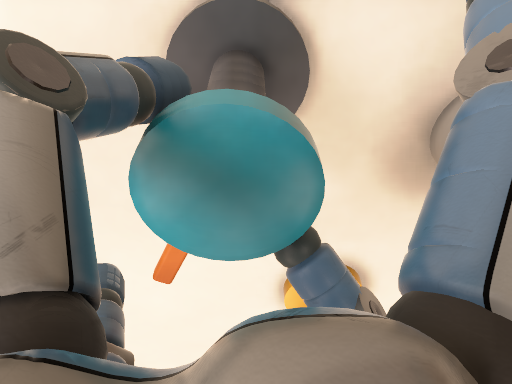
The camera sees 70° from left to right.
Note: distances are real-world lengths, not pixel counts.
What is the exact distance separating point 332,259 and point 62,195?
10.0 centimetres

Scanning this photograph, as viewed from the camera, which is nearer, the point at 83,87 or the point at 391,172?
the point at 83,87

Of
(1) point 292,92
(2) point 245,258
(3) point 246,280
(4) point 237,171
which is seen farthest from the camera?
(3) point 246,280

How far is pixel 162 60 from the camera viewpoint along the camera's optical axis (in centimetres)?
12.5

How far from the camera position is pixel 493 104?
0.064 metres

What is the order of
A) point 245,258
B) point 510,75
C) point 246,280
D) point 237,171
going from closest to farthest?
point 510,75 → point 237,171 → point 245,258 → point 246,280

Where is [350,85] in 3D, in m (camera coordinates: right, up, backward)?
(0.053, 0.060, -0.207)

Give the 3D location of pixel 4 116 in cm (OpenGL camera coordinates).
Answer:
(-4.3, 1.3, -6.3)

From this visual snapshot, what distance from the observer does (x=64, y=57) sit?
8.3 centimetres

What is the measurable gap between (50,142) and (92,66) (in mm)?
34

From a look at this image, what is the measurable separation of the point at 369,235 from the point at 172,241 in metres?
0.191

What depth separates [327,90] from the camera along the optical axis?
0.208 meters

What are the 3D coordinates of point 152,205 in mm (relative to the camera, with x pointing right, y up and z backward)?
(-32, -4, -114)

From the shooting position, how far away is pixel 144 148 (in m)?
0.103

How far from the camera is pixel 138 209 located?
11.6cm

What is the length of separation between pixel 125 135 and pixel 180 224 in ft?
0.419

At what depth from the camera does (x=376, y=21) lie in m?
0.186

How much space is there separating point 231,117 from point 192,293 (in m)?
0.250

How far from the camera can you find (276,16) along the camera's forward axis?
6.98 inches

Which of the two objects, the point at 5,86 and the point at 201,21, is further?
the point at 201,21

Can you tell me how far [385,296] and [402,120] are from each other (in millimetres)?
171

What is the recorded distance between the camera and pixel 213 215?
11.6 centimetres

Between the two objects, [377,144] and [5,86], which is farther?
[377,144]
